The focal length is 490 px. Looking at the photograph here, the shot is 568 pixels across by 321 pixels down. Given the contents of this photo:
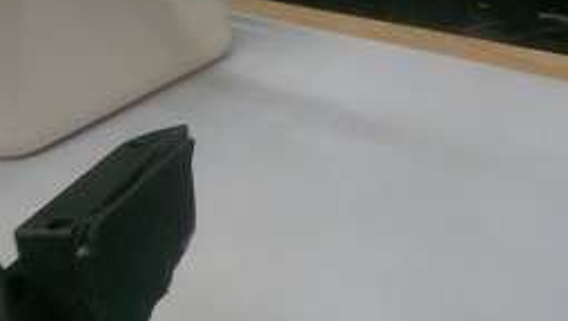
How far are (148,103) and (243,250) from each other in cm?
21.0

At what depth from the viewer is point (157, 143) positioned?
3.47 inches

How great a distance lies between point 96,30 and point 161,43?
0.061 metres

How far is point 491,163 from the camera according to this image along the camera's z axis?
31.1 centimetres

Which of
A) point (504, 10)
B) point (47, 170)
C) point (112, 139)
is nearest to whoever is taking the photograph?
point (47, 170)

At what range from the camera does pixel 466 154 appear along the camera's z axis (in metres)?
0.324

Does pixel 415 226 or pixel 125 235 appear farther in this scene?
pixel 415 226

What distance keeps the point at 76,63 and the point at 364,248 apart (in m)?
0.257

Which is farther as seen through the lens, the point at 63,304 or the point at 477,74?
the point at 477,74

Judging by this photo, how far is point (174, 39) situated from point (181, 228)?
375mm

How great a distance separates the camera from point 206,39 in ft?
1.527

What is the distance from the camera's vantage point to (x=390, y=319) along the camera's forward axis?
23.2 centimetres

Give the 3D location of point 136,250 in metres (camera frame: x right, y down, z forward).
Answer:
(-0.022, 0.013, 0.077)

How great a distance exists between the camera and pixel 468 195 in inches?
11.48

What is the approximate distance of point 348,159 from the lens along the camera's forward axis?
0.338 metres

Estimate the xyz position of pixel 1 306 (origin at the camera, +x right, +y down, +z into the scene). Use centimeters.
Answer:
(-3.1, 1.6, 6.0)

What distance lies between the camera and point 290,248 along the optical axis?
0.912 ft

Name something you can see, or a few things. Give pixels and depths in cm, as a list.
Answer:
- basket [43, 16]: 34.8 cm
